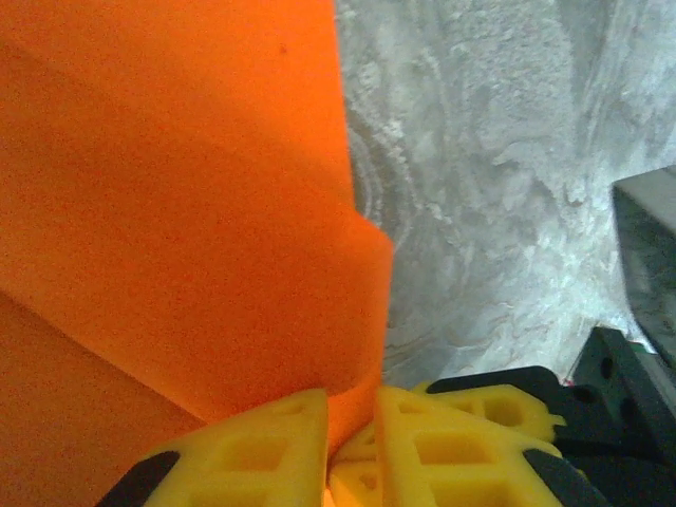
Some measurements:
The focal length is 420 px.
- nearer to lens (the spot at pixel 293,17 / the spot at pixel 378,155): the spot at pixel 293,17
- the spot at pixel 534,83 z-depth: 5.8 inches
- distance camera to the spot at pixel 350,236: 3.5 inches
- depth to the spot at pixel 318,40: 3.0 inches
- the spot at pixel 471,256 distance from viewpoint: 5.9 inches
- estimated depth of the spot at pixel 420,17: 3.8 inches
- the spot at pixel 471,256 → the spot at pixel 378,155 length: 2.7 inches
